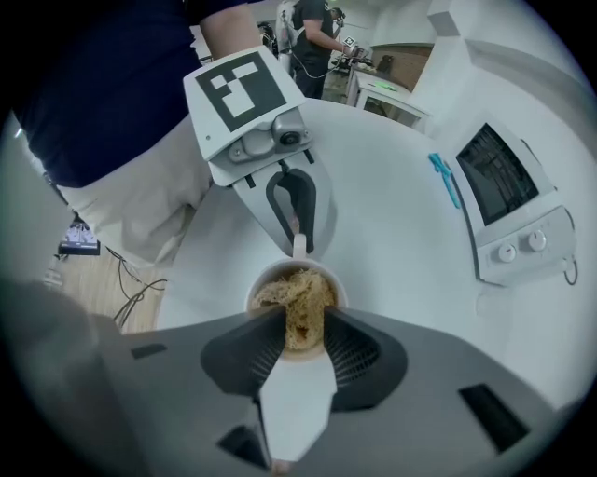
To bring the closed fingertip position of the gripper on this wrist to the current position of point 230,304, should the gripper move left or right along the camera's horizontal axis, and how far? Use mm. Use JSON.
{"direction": "left", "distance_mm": 96}

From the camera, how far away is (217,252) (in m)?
0.197

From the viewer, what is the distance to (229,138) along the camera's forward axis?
7.2 centimetres

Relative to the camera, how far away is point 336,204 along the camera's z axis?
0.806 feet

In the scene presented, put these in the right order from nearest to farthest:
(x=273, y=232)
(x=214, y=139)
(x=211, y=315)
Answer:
(x=214, y=139), (x=273, y=232), (x=211, y=315)

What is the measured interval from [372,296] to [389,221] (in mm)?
143

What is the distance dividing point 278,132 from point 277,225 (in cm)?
7.9

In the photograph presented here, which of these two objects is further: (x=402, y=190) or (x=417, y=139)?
(x=417, y=139)

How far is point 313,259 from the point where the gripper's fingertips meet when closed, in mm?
107

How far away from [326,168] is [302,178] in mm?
174

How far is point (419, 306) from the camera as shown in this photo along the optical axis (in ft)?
0.603

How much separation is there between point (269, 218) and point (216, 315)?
0.553 feet

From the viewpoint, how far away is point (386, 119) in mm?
414

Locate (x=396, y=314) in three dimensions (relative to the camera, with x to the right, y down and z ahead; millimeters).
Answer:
(149, 122, 180)

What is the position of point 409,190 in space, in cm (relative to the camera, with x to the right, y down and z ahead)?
(25.3, -11.0, 27.4)

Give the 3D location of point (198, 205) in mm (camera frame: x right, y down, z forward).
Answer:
(-192, -59, 220)

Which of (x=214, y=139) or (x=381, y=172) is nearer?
(x=214, y=139)

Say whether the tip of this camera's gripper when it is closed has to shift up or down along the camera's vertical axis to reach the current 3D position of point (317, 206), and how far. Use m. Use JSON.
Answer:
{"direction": "up", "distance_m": 0.086}

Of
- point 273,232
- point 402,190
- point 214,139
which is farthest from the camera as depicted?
point 402,190

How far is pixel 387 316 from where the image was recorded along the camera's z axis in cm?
18.0

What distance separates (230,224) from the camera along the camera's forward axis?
0.693 feet

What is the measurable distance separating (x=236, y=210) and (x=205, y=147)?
158mm

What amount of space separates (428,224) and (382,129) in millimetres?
373

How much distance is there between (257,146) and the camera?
9.1 cm

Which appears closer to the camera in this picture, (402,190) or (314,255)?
(314,255)

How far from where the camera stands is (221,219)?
21.3 cm

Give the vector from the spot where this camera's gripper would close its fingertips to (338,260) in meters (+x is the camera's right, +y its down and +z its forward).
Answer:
(0.062, -0.018, 0.103)
